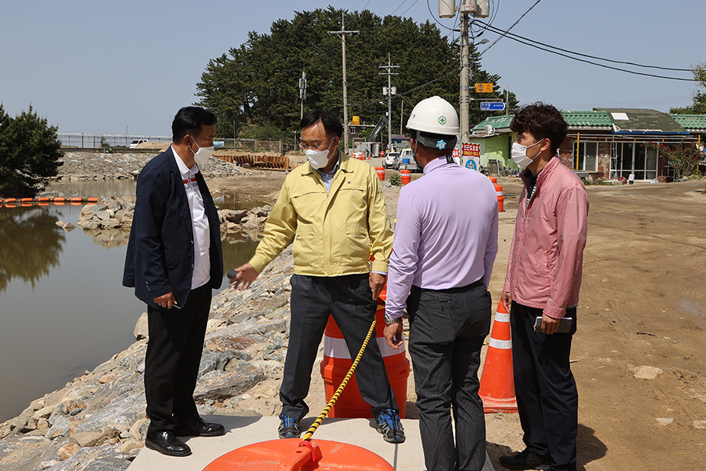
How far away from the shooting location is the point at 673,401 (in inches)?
189

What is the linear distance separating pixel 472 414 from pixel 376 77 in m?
74.3

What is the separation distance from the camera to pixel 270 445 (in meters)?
2.76

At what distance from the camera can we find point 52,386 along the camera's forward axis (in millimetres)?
8912

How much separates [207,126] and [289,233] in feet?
2.89

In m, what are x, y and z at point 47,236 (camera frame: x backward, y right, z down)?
(-23.57, -11.80, 0.03)

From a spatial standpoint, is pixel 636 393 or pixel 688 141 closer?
pixel 636 393

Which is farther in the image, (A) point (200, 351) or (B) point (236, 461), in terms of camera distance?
(A) point (200, 351)

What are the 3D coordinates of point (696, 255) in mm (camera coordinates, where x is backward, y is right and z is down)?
(-10826, 6003, 345)

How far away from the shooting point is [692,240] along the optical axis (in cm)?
1236

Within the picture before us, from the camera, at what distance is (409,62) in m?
75.3

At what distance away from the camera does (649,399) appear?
15.9 feet

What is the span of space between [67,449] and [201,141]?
2.72 m

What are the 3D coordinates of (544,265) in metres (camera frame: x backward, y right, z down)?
(-3.48, 1.08, 0.17)

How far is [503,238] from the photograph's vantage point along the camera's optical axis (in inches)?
502

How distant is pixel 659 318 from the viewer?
7.25m

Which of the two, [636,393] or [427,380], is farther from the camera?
[636,393]

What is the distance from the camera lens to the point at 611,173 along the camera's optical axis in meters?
32.9

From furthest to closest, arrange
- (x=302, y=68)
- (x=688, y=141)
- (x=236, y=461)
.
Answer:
(x=302, y=68) → (x=688, y=141) → (x=236, y=461)

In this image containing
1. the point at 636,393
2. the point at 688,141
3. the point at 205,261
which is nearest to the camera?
the point at 205,261

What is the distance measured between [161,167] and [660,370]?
449 centimetres

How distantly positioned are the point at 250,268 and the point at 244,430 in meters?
1.04

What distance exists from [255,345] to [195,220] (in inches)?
137
